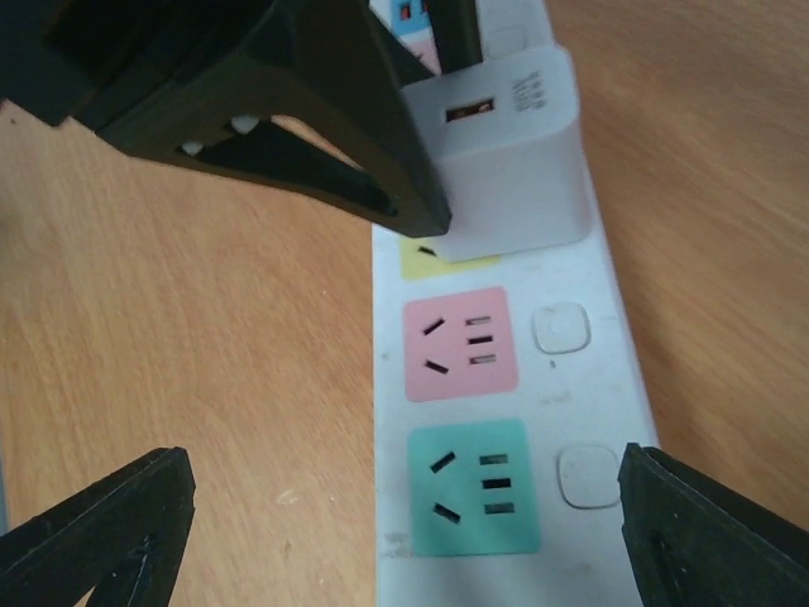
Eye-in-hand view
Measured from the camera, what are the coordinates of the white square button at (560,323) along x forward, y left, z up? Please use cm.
(14.4, -4.6, -0.7)

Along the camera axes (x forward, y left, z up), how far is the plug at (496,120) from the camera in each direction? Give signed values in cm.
(11.7, -2.2, 4.2)

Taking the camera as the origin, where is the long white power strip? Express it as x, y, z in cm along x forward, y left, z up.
(14.0, -3.1, -2.7)

